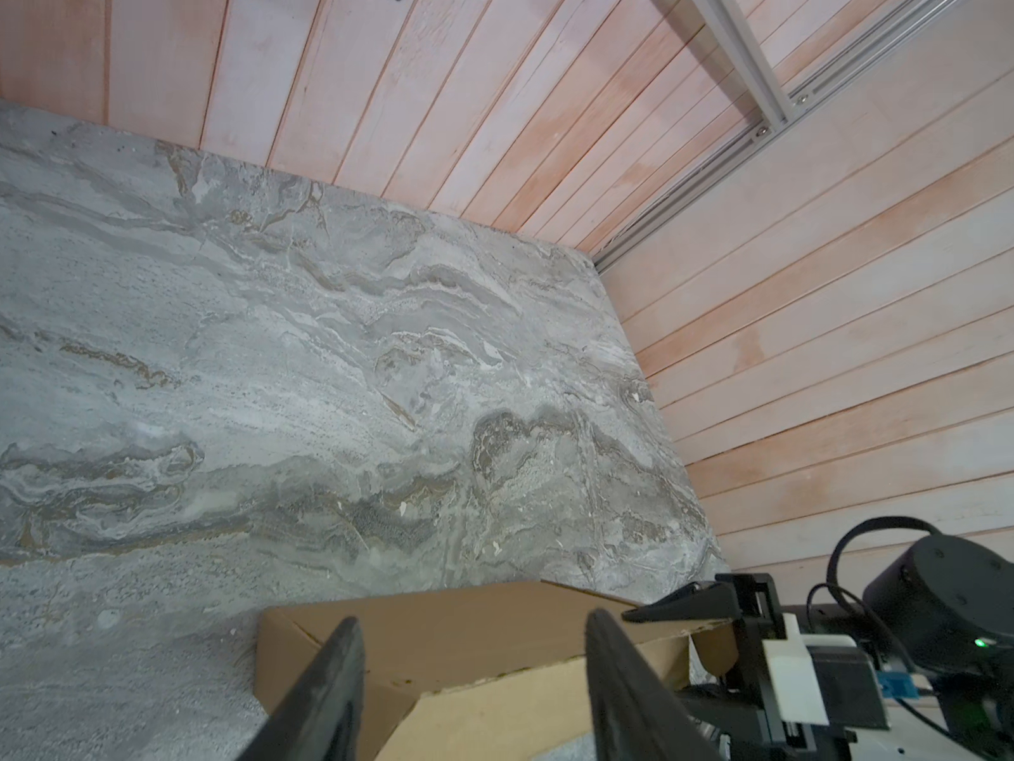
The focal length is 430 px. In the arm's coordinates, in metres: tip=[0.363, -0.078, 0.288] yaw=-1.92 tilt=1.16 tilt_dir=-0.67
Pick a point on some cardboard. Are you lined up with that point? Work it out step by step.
Cardboard: pixel (476, 683)
Going straight down, the gripper lands at: (224, 680)
Error right in the picture ~ 0.061 m
Error up in the picture ~ -0.006 m
Picture right, in the arm's axes = (cos(yaw), sin(yaw)) = (cos(-1.92), sin(-1.92)) = (-0.342, -0.940)
Picture up, in the arm's axes = (-sin(yaw), cos(yaw)) = (0.940, -0.342)
Move = error right * picture right + error up * picture up = 0.061 * (-0.342, -0.940) + (-0.006) * (0.940, -0.342) = (-0.027, -0.055) m
Goal = tip + move = (0.363, -0.078) + (-0.027, -0.055) = (0.336, -0.133) m
Distance to move = sqrt((-0.027)**2 + (-0.055)**2) = 0.061 m
Lined up (within 0.02 m)? 0.061 >= 0.02, so no
